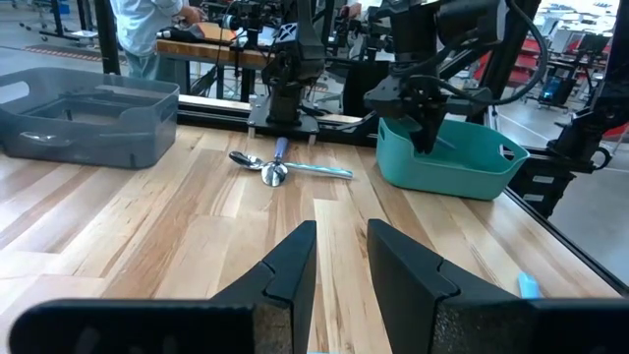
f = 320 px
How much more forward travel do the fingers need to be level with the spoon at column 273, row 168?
The approach-axis offset between the TCP and the spoon at column 273, row 168 is 32.8 cm.
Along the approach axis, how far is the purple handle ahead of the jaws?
The along-axis distance from the fingertips to the purple handle works out to 42.9 cm.
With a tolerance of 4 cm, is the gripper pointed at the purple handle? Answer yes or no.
No
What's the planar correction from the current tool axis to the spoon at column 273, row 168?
To center the spoon at column 273, row 168 on the tool axis, the gripper moves 7.1 cm to the left and 8.2 cm down.
